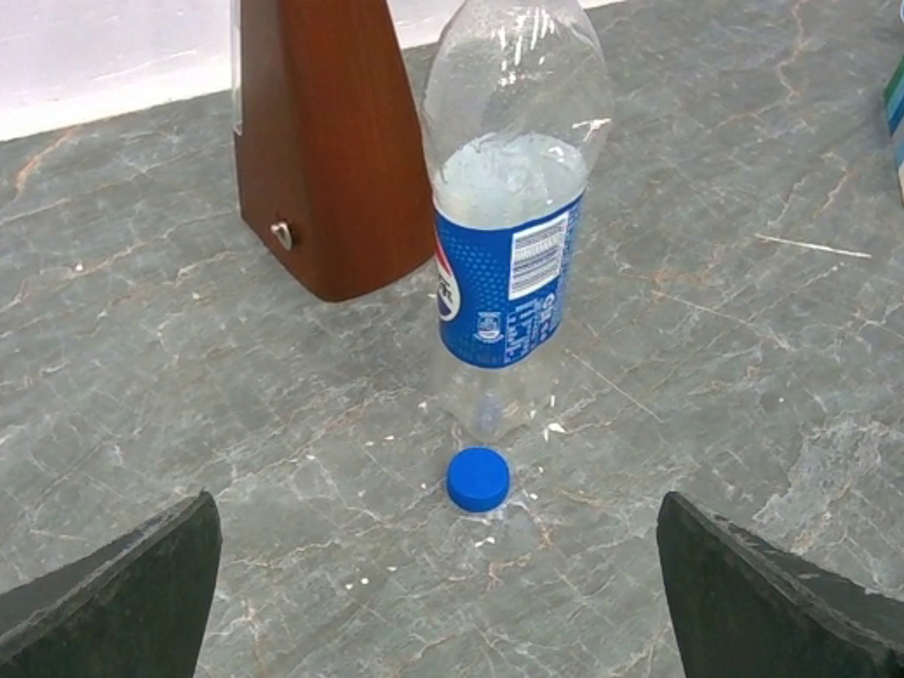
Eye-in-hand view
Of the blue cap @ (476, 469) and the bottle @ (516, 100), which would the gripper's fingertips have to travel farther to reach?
The blue cap.
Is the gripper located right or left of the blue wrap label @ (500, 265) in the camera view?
Left.
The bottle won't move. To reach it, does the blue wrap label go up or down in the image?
Up.
